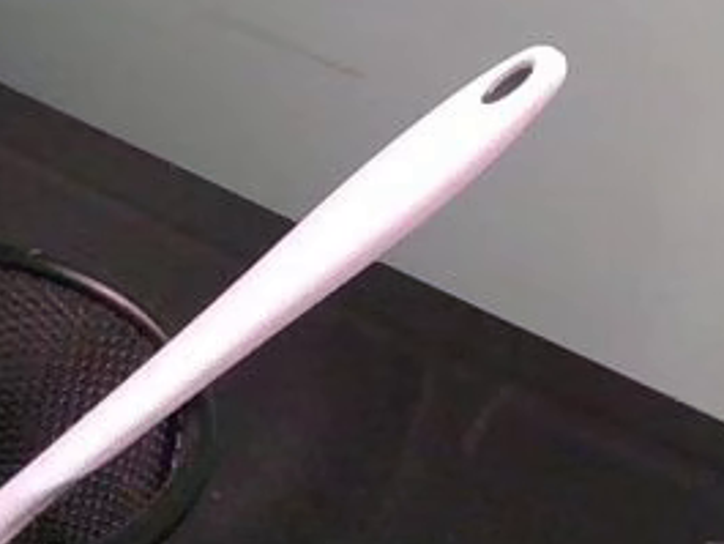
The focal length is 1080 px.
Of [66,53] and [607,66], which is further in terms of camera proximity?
[66,53]

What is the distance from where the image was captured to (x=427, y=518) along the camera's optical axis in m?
0.339

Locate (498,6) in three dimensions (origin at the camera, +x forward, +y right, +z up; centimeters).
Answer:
(69.6, 9.0, 17.5)

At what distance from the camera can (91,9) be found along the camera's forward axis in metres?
0.802

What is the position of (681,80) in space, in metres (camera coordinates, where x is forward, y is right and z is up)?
(0.677, 0.206, 0.123)

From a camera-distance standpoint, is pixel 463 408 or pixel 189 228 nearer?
pixel 463 408

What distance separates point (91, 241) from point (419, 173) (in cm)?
24.4

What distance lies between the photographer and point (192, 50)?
2.582 feet

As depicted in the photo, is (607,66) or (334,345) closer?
(334,345)

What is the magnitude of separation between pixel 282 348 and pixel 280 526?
0.077m

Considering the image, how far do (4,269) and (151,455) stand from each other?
1.82 inches

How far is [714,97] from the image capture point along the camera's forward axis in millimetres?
675

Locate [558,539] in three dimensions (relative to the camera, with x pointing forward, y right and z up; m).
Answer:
(0.346, 0.062, -0.084)

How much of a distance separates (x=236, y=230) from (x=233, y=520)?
141mm

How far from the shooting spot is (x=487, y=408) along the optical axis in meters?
0.387

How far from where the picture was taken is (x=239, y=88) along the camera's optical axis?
0.788 metres

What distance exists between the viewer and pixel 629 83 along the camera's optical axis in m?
0.689

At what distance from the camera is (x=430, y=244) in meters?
0.793

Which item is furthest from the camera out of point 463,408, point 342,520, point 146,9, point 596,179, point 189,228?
point 146,9

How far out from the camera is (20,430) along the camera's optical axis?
23.1 cm

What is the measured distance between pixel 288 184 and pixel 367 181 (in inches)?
24.76

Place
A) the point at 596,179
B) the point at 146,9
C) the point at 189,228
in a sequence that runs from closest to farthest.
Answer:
the point at 189,228 → the point at 596,179 → the point at 146,9

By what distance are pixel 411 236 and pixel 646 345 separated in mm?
187
